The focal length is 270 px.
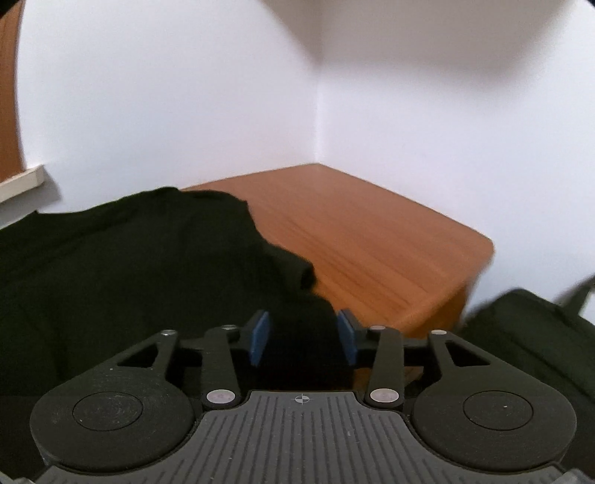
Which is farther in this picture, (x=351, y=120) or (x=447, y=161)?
(x=351, y=120)

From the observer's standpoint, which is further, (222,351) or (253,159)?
(253,159)

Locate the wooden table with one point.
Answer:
(372, 238)

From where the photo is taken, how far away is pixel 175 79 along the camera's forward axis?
1.219 feet

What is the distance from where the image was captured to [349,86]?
1.419ft

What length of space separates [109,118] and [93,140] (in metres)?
0.045

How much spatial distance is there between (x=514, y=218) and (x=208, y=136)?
50.4 cm

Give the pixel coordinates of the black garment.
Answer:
[130, 268]

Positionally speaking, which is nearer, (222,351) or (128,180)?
(222,351)

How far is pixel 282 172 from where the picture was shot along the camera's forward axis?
0.515m

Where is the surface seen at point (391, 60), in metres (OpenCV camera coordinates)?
(0.147, -0.296, 0.339)

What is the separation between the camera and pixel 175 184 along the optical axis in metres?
0.454

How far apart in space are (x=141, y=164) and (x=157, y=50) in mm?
206

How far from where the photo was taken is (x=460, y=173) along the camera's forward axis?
317mm

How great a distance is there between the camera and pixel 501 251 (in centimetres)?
30.1

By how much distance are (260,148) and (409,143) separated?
0.289 metres

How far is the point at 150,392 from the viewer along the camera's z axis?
5.3 centimetres

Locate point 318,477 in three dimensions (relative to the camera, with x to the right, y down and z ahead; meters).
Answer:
(0.003, 0.038, 0.035)

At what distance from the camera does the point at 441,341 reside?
7.9cm
